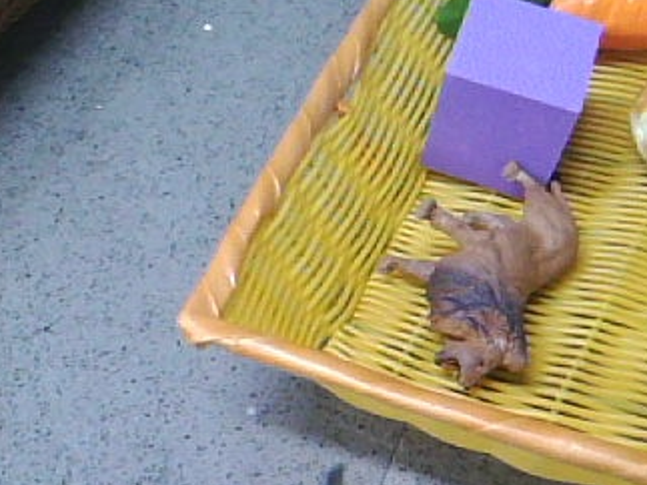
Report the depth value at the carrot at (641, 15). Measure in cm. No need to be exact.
49
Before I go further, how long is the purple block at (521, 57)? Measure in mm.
81
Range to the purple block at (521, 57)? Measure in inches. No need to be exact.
17
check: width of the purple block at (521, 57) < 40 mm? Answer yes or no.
no
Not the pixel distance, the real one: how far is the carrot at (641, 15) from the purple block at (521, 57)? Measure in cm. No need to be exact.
10
